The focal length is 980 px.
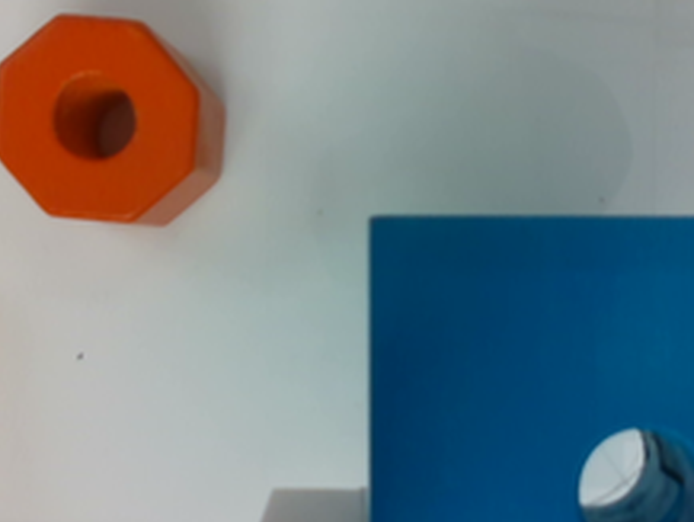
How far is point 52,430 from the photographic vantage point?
221 millimetres

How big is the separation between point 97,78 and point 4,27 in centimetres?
4.2

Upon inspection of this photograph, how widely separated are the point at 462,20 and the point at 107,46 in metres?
0.076

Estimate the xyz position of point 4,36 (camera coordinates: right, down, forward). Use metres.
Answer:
(-0.076, -0.050, 0.221)

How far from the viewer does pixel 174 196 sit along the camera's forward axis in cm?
19.6

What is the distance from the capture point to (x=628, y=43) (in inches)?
8.35

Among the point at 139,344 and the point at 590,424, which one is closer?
the point at 590,424

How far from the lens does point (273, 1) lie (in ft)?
0.712

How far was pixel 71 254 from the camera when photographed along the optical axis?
0.220m

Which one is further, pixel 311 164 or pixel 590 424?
pixel 311 164

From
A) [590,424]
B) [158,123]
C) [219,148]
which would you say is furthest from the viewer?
[219,148]

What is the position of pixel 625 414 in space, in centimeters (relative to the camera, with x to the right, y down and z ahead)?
(2.8, 1.5, 9.7)

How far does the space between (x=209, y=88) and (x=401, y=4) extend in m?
0.046

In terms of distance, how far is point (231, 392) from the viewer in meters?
0.218

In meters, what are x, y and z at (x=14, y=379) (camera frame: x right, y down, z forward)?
(-0.073, 0.026, 0.221)

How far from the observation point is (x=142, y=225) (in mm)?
219

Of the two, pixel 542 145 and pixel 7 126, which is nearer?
pixel 7 126

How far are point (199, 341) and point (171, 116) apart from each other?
2.12 inches

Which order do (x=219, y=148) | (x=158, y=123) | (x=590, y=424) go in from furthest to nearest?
(x=219, y=148) > (x=158, y=123) > (x=590, y=424)

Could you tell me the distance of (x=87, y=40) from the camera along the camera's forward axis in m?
0.191

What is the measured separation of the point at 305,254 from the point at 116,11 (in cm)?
6.8

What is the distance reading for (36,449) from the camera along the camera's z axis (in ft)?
0.725

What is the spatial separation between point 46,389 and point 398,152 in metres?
0.094
